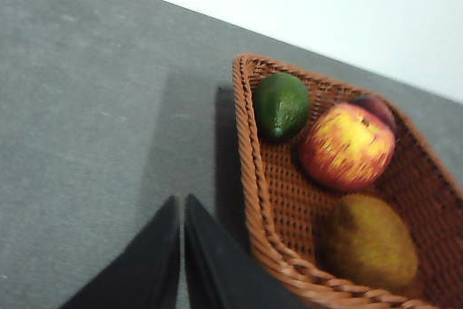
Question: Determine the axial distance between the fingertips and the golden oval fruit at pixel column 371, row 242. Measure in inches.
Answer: 4.2 inches

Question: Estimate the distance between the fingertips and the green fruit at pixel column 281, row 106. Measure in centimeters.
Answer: 27.0 centimeters

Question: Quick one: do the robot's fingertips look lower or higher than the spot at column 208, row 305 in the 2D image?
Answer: higher

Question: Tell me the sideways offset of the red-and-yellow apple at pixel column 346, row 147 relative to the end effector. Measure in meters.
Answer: 0.131 meters right

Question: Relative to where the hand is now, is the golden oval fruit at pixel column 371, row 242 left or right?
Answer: right

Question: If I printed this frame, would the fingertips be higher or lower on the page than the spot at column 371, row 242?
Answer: higher

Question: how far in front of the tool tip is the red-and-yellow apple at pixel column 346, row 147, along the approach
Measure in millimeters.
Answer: 193 millimeters

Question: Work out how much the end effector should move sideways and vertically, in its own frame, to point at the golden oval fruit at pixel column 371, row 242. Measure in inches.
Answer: 4.6 inches right, 3.9 inches down

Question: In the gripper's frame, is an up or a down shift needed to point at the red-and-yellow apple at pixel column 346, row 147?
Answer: down

